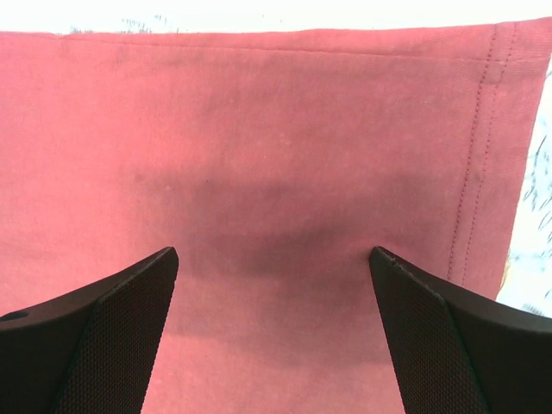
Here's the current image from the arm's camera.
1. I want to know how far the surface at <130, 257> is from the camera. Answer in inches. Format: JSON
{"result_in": 6.9}
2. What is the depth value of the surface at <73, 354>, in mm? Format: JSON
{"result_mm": 74}
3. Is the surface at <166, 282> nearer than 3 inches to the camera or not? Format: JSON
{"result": false}
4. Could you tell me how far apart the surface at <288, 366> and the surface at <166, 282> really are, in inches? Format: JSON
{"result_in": 3.2}
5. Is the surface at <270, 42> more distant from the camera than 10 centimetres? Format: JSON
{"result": true}
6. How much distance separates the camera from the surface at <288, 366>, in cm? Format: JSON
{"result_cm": 17.2}
